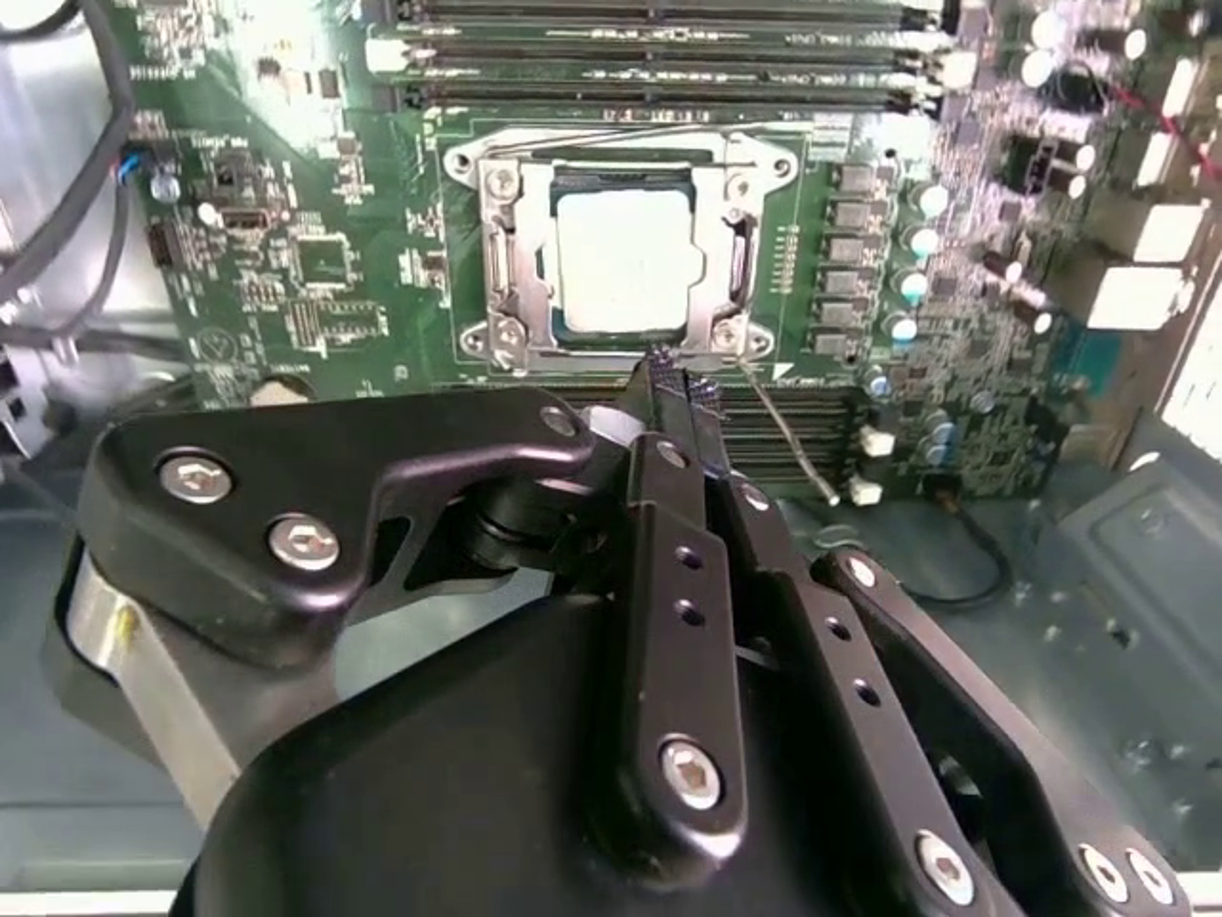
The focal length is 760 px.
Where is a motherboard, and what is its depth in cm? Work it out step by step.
Pixel: (881, 214)
Endpoints: (153, 252), (1186, 252)
Apparent size = 1186 − 153 = 1033 px
True size ≈ 29.8 cm
Distance from the camera = focal length × true size ÷ apparent size = 760 × 29.8 ÷ 1033 = 21.9 cm
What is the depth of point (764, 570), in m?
0.103
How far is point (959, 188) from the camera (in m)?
0.227
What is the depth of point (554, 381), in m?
0.256
